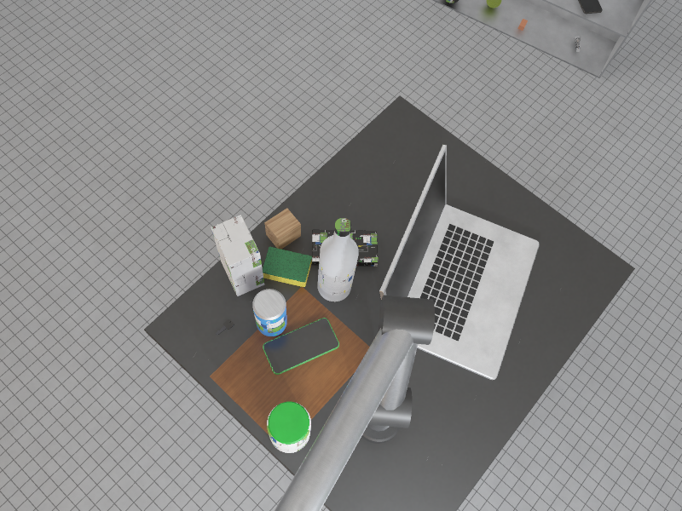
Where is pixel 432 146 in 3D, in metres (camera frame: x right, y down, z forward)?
(0.231, -0.276, 1.524)

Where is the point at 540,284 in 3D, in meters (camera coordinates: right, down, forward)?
(0.459, 0.068, 1.387)

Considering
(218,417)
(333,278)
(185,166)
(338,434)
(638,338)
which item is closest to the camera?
(338,434)

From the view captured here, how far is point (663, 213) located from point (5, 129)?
2.433m

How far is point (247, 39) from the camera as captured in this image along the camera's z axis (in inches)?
96.13

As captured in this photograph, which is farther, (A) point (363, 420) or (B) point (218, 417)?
(B) point (218, 417)

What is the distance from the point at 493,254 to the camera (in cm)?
139.8

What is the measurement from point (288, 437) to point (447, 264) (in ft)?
1.771

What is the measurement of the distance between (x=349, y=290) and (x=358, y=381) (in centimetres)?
43.5

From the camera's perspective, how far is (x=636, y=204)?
7.345ft

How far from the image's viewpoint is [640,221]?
2.210m

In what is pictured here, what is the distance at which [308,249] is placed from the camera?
4.550 feet

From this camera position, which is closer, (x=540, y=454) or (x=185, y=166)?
(x=540, y=454)

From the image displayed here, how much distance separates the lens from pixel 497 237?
1417 millimetres

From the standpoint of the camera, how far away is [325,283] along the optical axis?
49.53 inches

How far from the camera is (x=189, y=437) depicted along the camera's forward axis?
180.7 cm

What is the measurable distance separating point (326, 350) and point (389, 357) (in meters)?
0.391

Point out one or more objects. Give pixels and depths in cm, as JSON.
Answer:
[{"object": "laptop", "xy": [462, 277], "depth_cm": 136.8}, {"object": "box", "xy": [239, 255], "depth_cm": 118.2}, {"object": "can", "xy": [270, 312], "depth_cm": 119.2}, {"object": "sponge", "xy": [286, 266], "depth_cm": 132.7}]
